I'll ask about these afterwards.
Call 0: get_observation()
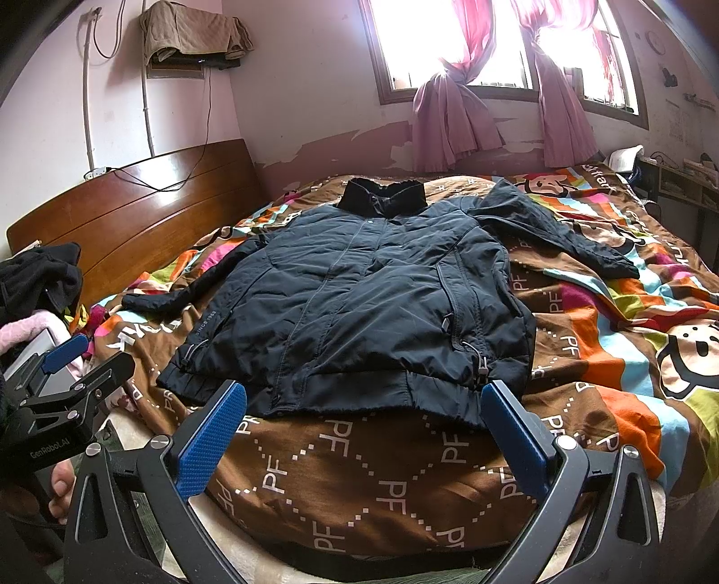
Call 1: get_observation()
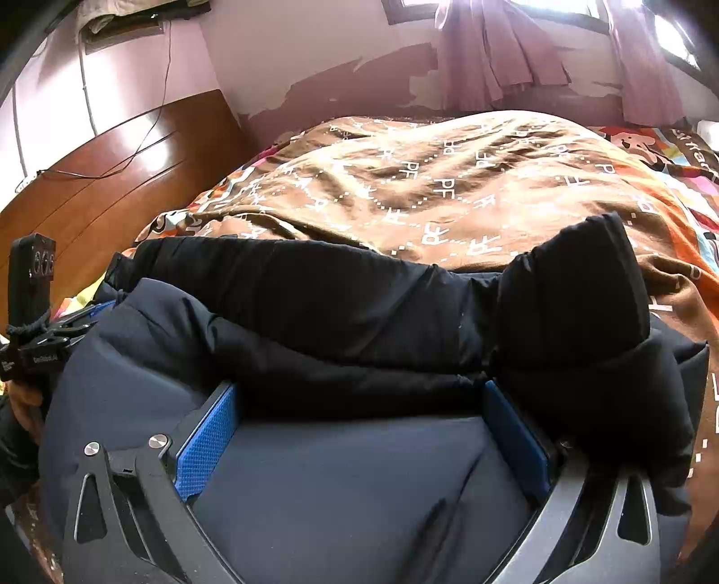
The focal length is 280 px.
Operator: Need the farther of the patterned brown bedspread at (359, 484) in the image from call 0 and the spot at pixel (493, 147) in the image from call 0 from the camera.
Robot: The spot at pixel (493, 147) in the image from call 0, I'd say.
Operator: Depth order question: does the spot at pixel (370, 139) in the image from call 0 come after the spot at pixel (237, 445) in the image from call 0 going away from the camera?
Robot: yes
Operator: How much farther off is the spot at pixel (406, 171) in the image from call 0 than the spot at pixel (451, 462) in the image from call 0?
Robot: 121 cm.
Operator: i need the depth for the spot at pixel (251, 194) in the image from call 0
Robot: 153 cm.
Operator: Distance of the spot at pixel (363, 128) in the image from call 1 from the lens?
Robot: That's 66 cm.
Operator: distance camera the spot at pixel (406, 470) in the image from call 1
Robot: Its depth is about 8 cm.
